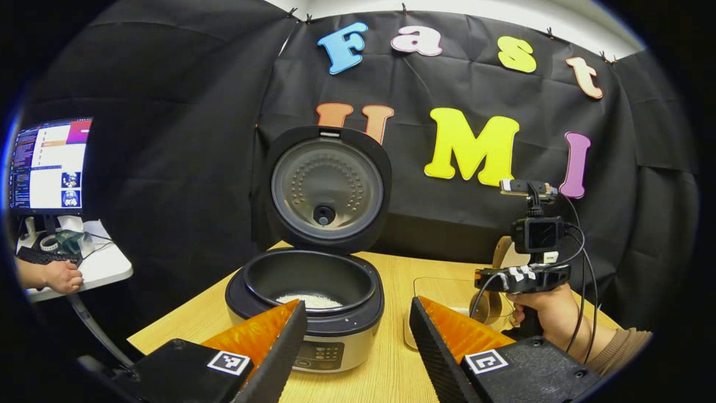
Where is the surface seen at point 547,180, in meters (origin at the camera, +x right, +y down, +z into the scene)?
(0.679, -0.092, 0.629)

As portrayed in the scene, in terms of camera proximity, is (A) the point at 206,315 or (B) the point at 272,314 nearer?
(B) the point at 272,314

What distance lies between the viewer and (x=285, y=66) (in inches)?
34.56

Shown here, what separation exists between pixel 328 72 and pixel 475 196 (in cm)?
82.7

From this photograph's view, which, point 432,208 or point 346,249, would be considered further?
point 432,208

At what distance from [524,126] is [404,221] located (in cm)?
60.7

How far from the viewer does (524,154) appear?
2.132 feet

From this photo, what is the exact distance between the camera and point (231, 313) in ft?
0.687

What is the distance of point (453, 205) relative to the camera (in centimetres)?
75.2

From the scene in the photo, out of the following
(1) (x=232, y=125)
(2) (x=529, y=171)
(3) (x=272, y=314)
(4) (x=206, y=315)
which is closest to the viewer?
(3) (x=272, y=314)

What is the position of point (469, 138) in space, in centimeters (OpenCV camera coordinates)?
(38.1, -24.8, 71.0)

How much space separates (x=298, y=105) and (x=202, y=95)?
1.354 feet

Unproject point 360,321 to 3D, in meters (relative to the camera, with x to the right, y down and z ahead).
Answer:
(0.002, 0.146, 0.220)

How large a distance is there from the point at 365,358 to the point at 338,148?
34.2 cm

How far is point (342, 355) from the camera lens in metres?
0.203

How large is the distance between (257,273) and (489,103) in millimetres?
891

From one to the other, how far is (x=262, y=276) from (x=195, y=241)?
683 mm

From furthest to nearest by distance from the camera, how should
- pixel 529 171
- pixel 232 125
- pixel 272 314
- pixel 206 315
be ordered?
pixel 232 125 > pixel 529 171 > pixel 206 315 > pixel 272 314

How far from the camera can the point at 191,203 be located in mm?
733

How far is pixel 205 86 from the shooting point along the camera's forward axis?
66.2cm

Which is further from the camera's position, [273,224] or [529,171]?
[529,171]

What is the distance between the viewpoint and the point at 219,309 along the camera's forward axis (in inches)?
13.05

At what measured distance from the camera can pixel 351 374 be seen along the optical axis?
242 mm
